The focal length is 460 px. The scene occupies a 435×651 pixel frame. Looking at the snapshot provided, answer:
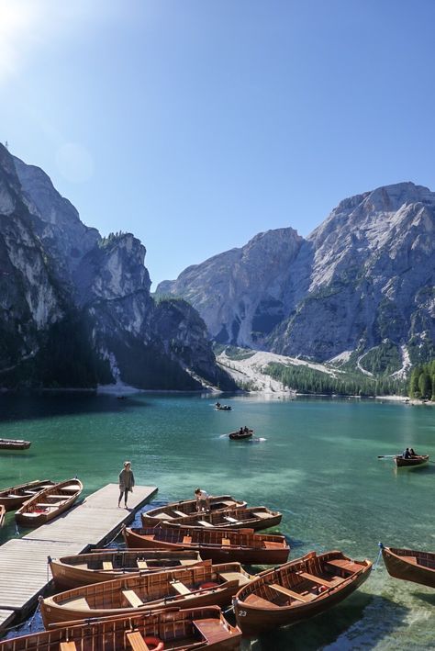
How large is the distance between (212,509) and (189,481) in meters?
14.1

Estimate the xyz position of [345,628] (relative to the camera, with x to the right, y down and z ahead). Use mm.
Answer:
(5297, 12531, 19172)

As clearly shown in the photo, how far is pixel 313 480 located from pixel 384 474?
10.9 metres

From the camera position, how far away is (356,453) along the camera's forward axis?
71.1 meters

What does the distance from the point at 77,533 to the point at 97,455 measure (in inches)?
1309

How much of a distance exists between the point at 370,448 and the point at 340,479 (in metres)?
29.0

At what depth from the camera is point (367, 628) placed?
63.2 feet

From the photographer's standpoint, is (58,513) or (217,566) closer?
(217,566)

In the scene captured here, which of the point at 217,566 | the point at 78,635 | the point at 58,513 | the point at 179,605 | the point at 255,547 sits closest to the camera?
the point at 78,635

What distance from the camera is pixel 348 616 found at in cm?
2012

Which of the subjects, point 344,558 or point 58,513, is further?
point 58,513

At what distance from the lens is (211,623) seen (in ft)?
53.3

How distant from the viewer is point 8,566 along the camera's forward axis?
2189 centimetres

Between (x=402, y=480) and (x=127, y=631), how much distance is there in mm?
43349

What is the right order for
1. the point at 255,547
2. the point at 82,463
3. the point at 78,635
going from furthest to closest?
the point at 82,463
the point at 255,547
the point at 78,635

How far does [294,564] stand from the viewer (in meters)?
21.2

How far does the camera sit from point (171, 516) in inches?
1208

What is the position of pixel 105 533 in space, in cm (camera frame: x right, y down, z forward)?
(-680, 1254, 2802)

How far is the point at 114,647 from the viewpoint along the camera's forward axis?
14742 millimetres

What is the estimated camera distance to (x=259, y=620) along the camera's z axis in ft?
57.3

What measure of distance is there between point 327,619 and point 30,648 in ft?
40.0

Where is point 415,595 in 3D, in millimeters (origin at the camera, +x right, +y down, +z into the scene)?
(9557, 13039, 22391)
